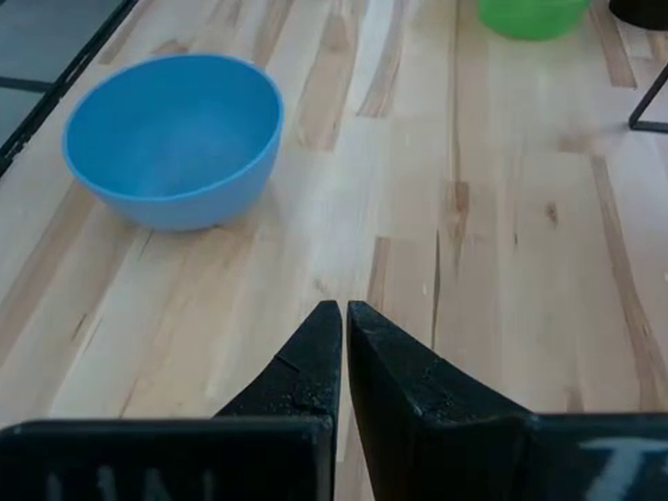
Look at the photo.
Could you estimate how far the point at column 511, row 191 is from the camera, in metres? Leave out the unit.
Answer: 0.362
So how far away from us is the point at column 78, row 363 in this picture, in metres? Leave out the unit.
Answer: 0.276
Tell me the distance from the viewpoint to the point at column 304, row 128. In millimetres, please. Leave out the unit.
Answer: 404
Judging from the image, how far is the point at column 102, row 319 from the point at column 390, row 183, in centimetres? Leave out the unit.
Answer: 23.4
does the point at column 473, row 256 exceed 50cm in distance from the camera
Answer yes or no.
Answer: No.
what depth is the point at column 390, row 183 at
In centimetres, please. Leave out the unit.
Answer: 36.6
